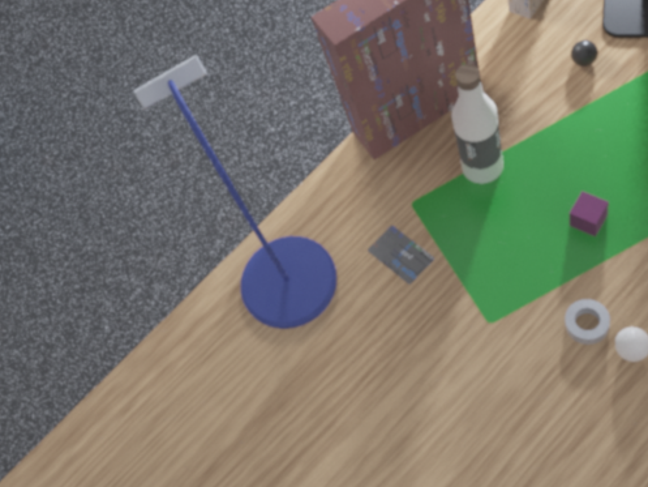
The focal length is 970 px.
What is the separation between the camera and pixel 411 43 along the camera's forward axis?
1313mm

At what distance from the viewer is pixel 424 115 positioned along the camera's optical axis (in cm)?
146.1

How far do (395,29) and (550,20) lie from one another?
369 millimetres

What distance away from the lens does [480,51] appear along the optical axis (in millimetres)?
1527

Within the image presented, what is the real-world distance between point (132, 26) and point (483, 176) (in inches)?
61.75

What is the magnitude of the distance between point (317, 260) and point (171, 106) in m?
1.24

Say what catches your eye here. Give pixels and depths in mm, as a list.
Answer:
- cube [588, 213]: 1323 mm
- ball [584, 52]: 1440 mm

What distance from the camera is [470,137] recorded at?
1316 mm

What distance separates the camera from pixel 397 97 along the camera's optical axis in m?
1.39

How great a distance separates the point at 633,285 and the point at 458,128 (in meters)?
0.31

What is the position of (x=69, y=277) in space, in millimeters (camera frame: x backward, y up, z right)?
(-2347, -83, -624)

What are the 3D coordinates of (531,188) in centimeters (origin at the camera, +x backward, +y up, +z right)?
(-140.1, 7.9, 29.7)

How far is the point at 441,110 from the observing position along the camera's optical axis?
1.48 m

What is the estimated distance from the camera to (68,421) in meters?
1.40

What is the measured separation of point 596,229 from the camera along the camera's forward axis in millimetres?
1331
